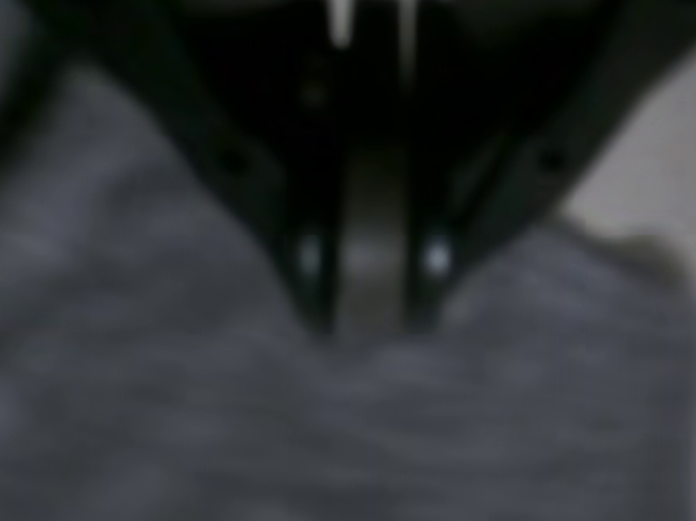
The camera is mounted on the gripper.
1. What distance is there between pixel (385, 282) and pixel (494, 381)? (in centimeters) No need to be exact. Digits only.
17
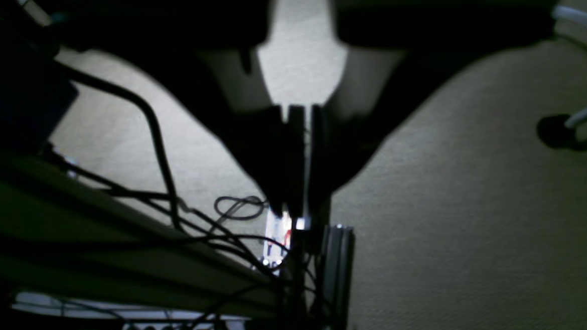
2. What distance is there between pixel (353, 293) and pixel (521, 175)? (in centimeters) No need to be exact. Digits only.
47
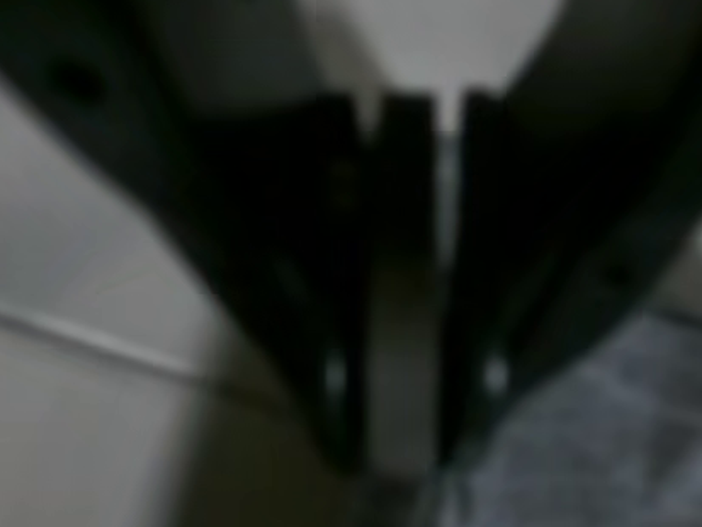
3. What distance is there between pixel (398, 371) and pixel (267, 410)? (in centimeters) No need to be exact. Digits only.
4
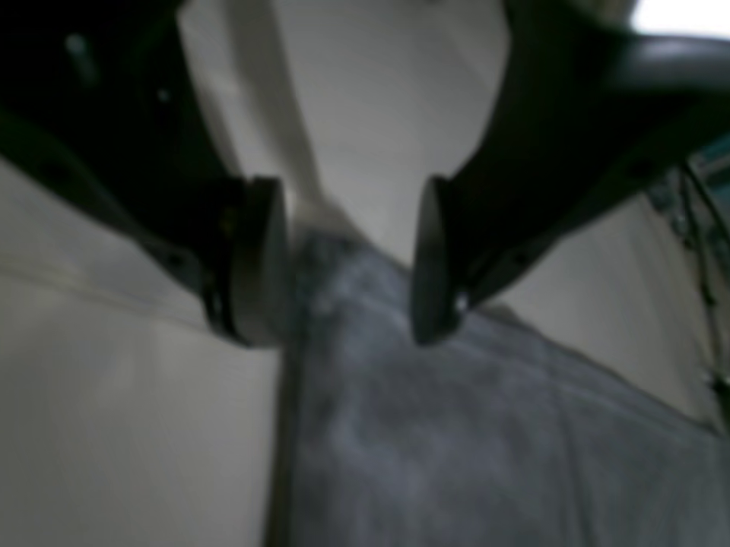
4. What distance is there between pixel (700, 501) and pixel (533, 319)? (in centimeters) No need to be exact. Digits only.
23
